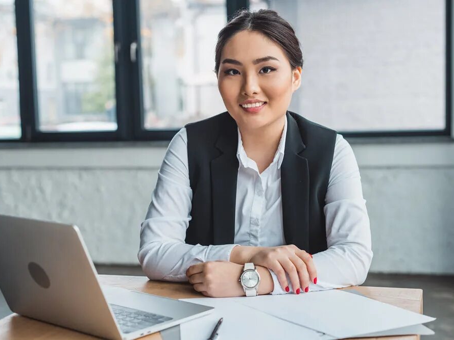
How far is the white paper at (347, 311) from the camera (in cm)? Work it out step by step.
Edges: (237, 299), (434, 320)
Real size ≈ 35.2 cm
Apparent size = √((434 − 237)² + (320 − 299)²) = 198 px
Focal length ≈ 580 px
Depth = focal length × real size / apparent size = 580 × 35.2 / 198 = 103.1 cm
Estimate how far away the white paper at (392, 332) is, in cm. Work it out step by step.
Edges: (360, 335), (434, 332)
Real size ≈ 12.0 cm
Apparent size = √((434 − 360)² + (335 − 332)²) = 74 px
Depth = focal length × real size / apparent size = 580 × 12.0 / 74 = 94.1 cm
